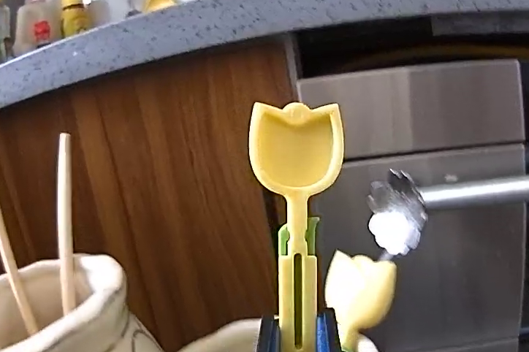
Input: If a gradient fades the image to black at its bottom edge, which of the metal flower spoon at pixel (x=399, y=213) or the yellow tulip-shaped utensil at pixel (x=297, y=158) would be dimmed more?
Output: The metal flower spoon.
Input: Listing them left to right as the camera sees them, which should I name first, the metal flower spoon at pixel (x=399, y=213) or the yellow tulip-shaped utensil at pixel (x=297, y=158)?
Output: The yellow tulip-shaped utensil.
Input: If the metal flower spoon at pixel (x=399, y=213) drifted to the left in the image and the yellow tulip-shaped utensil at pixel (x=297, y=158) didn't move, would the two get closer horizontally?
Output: Yes.
